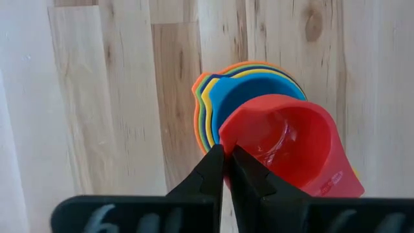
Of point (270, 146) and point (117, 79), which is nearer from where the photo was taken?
point (270, 146)

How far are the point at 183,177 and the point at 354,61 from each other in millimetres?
206

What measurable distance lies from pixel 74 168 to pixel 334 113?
26.3cm

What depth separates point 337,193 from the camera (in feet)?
0.395

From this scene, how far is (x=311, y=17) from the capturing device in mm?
200

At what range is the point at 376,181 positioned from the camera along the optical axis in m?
0.224

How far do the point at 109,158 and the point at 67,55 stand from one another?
10.2cm

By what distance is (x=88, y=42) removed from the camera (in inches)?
7.39

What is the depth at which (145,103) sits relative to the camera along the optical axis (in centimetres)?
19.7

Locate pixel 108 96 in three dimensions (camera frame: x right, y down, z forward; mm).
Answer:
(-92, -20, 194)

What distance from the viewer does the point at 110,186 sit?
0.203 m

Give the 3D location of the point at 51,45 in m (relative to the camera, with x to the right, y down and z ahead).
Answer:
(-0.141, -0.065, 0.186)

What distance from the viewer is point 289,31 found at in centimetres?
20.0

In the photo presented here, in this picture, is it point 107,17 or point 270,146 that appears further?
point 107,17

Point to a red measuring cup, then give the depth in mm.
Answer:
[294,144], 123 mm

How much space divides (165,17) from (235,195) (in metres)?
0.169

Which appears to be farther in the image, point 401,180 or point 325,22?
point 401,180

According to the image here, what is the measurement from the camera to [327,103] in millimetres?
210
